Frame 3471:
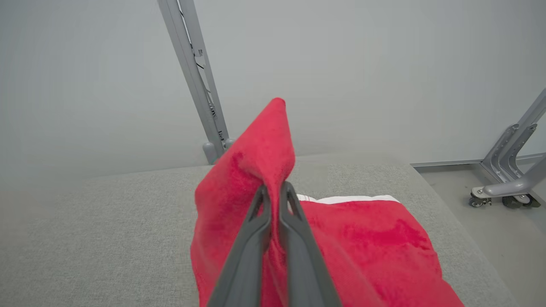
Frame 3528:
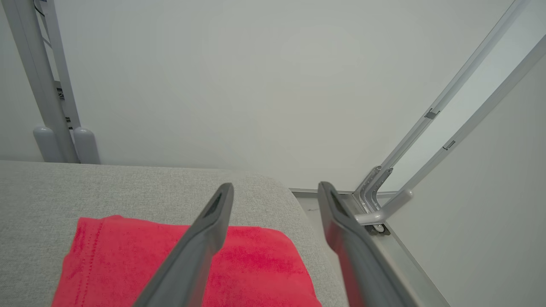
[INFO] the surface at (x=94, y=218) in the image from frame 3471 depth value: 13.1 in
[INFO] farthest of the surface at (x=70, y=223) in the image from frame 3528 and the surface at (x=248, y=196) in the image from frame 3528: The surface at (x=248, y=196) in the image from frame 3528
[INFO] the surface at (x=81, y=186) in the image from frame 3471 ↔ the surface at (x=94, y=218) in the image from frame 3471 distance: 4.7 in
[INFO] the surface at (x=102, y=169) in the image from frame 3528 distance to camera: 10.6 in
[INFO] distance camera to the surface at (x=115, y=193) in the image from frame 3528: 9.6 in
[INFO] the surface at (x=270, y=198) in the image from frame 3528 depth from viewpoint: 12.4 in
